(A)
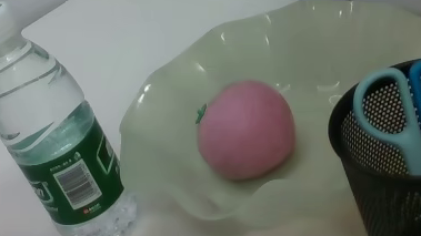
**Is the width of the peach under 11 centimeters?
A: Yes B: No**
A

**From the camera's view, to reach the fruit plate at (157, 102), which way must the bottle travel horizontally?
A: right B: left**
A

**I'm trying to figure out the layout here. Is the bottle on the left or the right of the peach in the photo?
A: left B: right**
A

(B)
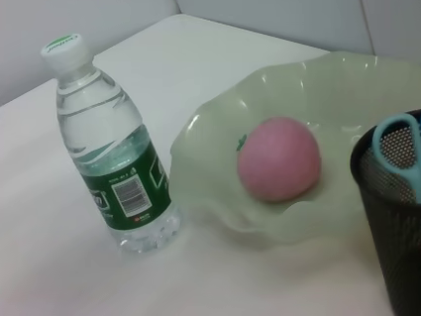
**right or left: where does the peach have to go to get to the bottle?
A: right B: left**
B

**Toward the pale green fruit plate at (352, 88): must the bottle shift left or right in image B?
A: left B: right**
B

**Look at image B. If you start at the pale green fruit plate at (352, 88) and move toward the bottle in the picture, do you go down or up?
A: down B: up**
A

